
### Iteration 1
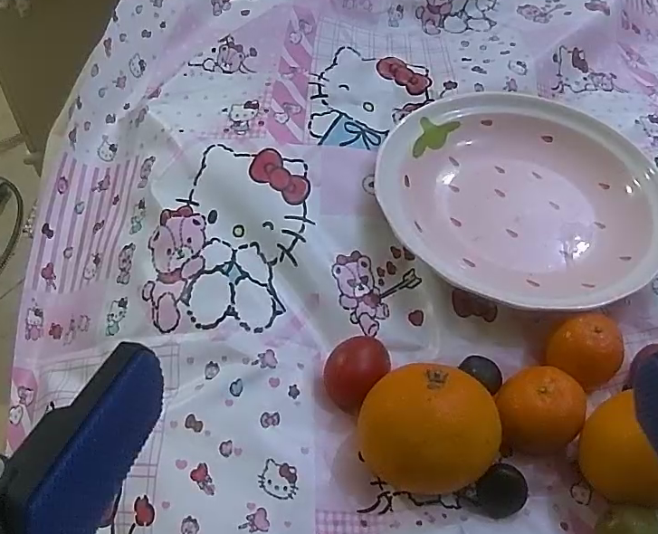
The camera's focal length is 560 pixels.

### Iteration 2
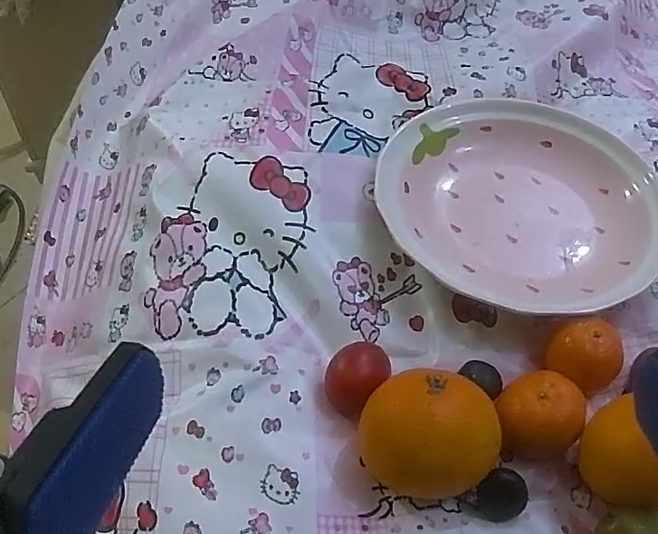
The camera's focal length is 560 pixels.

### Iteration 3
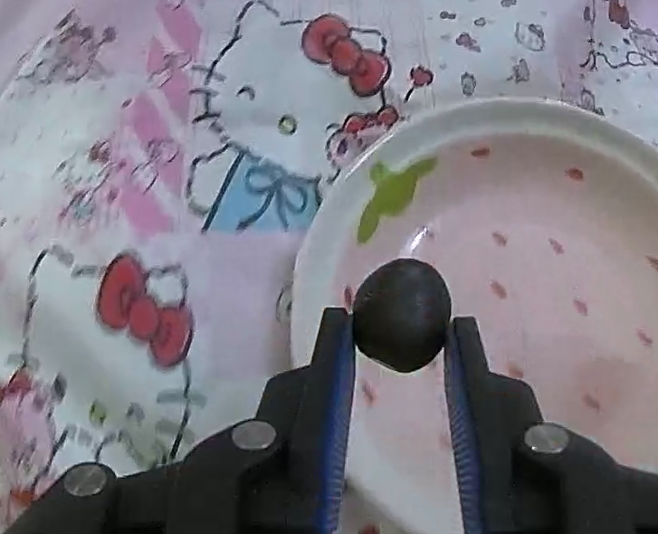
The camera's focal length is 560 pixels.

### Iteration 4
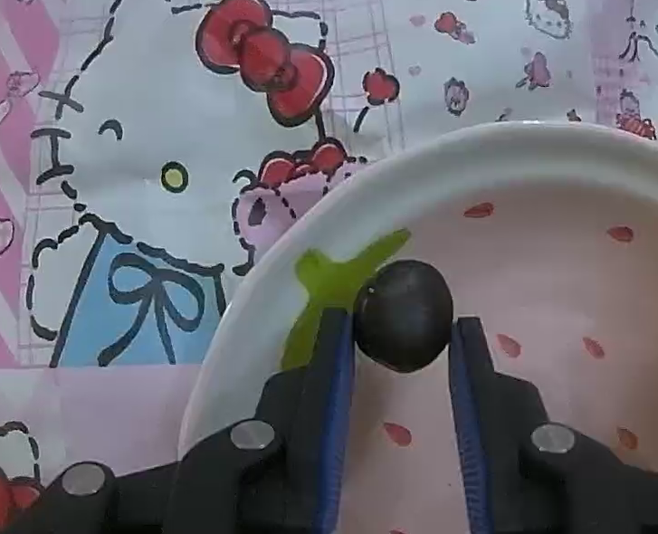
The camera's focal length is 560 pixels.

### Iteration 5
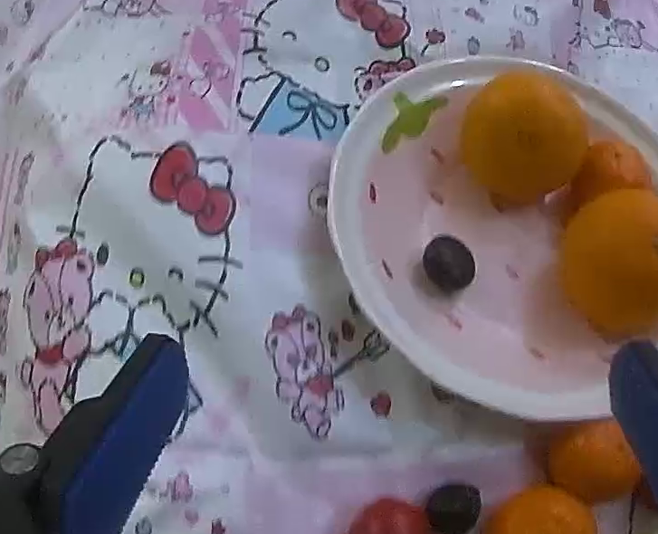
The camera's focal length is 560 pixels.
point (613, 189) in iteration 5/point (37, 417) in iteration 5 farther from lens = point (613, 189) in iteration 5
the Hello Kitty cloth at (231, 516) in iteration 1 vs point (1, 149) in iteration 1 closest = Hello Kitty cloth at (231, 516) in iteration 1
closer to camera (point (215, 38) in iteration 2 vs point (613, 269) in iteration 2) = point (613, 269) in iteration 2
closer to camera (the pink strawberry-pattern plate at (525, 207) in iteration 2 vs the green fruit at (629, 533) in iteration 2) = green fruit
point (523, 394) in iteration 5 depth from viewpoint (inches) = 8.1
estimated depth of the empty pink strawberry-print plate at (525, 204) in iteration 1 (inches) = 14.0
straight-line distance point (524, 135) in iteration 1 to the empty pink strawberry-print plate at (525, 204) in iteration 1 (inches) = 2.7
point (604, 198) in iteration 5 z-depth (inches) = 8.8
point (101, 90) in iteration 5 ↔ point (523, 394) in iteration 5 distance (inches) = 9.7
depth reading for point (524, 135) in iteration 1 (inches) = 15.4
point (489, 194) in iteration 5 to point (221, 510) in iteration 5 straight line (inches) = 7.7
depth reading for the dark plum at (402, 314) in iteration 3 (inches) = 4.7
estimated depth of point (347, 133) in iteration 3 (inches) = 9.9
